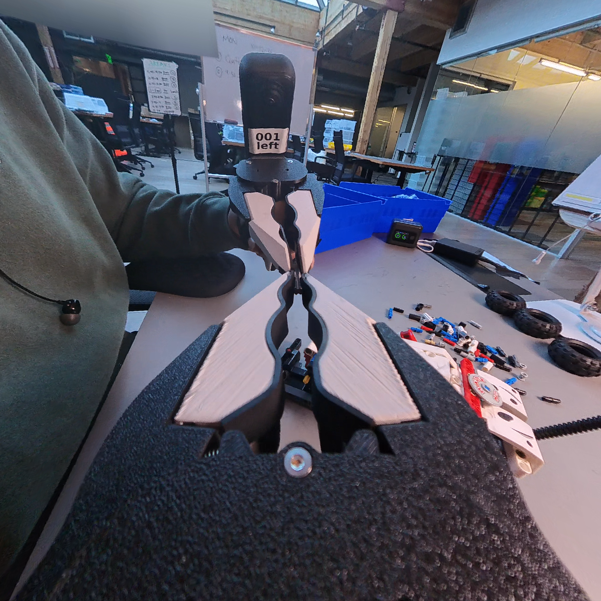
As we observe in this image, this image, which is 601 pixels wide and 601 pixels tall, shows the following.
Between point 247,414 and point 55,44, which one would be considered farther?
point 55,44

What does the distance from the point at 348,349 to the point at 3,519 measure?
199 mm

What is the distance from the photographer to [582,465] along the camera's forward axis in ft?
0.718

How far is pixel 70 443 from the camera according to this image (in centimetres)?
17.4

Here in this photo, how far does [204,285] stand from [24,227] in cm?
19.2

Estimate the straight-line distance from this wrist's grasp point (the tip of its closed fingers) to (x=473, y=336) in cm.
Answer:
31.9

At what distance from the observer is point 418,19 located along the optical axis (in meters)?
4.428

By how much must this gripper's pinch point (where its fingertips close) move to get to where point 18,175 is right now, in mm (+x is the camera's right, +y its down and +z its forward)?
(-211, -80, 36)

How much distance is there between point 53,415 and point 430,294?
0.501 metres

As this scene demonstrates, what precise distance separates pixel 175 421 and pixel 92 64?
7.825 meters

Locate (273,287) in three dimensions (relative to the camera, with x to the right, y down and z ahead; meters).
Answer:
(-0.013, -0.006, 0.117)

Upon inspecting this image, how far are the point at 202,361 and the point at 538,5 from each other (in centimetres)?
595.0

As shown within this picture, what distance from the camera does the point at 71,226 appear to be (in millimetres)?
233

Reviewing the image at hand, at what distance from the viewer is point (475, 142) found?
434.3 centimetres

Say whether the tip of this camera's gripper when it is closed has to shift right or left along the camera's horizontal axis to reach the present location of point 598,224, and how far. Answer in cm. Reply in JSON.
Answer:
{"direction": "right", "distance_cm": 43.5}

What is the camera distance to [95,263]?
254 millimetres

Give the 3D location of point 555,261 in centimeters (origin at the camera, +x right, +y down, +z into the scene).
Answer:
(308.5, -46.8, 305.5)

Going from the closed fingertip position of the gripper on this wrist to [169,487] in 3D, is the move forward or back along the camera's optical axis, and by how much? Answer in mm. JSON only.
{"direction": "back", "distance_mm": 105}

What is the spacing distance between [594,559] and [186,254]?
0.483m

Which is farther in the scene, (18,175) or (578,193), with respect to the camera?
(578,193)

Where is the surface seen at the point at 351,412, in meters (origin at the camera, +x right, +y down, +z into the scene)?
(0.013, 0.029, 0.066)

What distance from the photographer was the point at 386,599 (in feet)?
0.120

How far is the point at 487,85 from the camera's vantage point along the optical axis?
417.5 centimetres

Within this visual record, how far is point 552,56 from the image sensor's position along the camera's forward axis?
130.37 inches

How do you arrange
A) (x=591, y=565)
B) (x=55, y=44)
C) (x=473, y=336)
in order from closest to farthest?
(x=591, y=565), (x=473, y=336), (x=55, y=44)

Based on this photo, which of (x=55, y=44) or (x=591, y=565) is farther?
(x=55, y=44)

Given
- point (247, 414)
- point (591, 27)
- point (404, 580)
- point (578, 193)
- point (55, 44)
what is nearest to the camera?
point (404, 580)
